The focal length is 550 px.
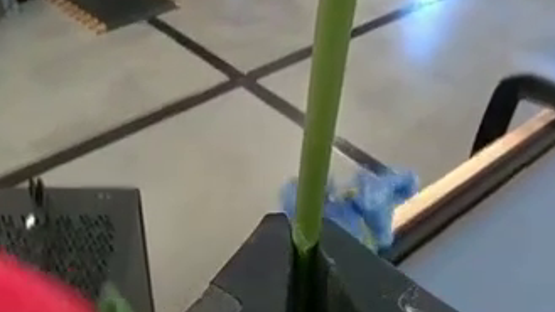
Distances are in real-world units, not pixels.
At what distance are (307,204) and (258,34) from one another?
251.5 centimetres

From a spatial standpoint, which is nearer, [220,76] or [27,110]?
[27,110]

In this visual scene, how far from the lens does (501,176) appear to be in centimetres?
55.3

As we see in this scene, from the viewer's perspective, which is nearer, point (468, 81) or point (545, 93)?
point (545, 93)

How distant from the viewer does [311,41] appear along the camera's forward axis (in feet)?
8.230

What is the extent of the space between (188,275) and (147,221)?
236 millimetres

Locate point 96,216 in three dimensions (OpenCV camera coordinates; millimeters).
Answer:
(-287, 96, 851)

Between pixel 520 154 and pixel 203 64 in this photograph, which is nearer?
pixel 520 154

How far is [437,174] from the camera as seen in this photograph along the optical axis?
1835 millimetres

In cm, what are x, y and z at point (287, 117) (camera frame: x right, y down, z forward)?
(3.3, -14.5, 203.9)

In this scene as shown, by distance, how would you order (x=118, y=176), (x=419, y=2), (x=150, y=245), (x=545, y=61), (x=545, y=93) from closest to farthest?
1. (x=545, y=93)
2. (x=150, y=245)
3. (x=118, y=176)
4. (x=545, y=61)
5. (x=419, y=2)

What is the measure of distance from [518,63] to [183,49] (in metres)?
1.484

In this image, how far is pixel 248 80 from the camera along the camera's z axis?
221.5cm

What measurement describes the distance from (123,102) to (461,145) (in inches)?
49.10

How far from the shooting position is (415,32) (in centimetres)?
264.4

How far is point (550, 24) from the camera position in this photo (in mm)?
2786

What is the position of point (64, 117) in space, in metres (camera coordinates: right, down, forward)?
(-0.782, -0.142, 1.958)

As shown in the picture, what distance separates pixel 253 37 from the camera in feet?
8.225

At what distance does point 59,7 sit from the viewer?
262.7 centimetres

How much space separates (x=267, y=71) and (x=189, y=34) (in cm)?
46.9

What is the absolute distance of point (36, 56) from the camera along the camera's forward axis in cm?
226.9

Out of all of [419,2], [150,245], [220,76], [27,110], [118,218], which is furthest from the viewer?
[419,2]

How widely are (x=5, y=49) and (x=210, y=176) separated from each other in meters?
1.213
